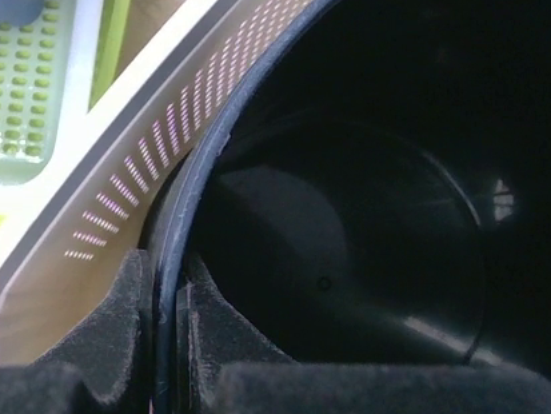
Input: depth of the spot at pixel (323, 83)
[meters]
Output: around 0.199 m
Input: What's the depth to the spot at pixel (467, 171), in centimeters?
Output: around 23.6 cm
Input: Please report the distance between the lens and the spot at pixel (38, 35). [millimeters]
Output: around 388 mm
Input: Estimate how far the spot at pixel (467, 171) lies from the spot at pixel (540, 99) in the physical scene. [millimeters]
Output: around 37 mm
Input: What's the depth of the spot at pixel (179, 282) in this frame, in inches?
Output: around 4.4 in
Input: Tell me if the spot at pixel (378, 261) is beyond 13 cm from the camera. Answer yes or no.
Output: yes
